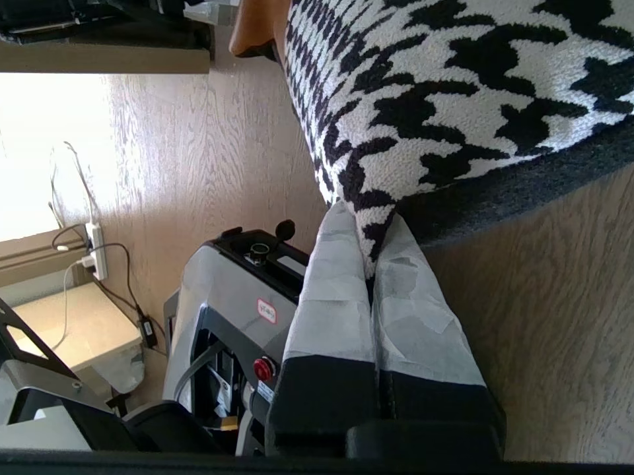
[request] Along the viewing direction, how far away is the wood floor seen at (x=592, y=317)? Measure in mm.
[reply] 492 millimetres.
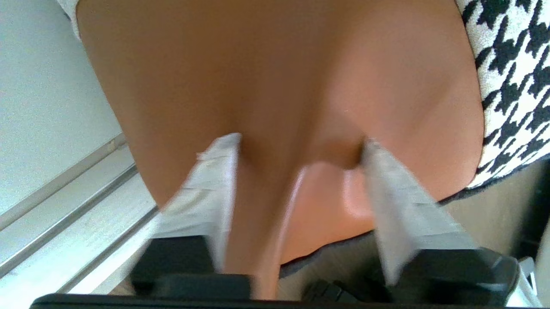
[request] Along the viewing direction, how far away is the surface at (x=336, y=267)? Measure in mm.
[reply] 514 millimetres.
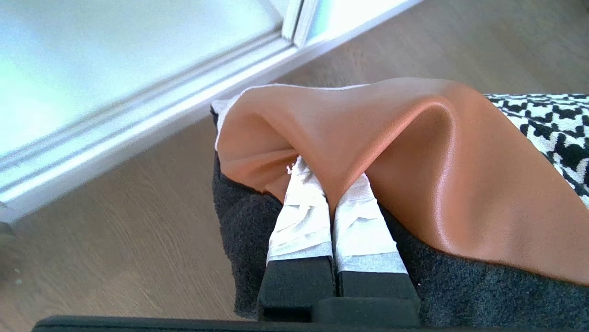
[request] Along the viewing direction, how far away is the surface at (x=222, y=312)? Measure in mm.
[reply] 634 millimetres.
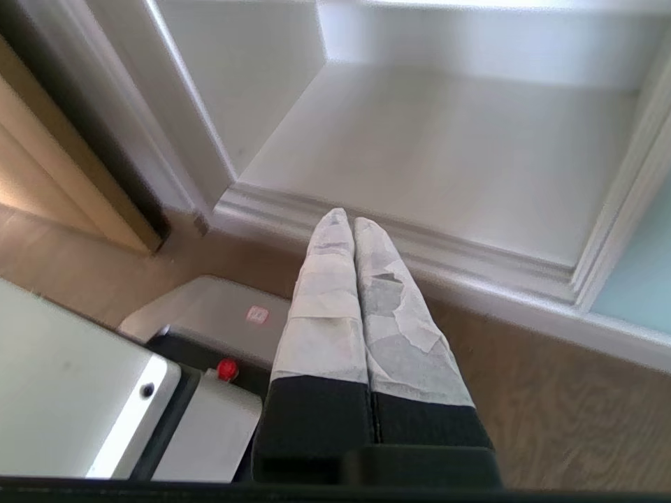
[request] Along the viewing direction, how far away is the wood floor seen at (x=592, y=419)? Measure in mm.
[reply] 727 millimetres.
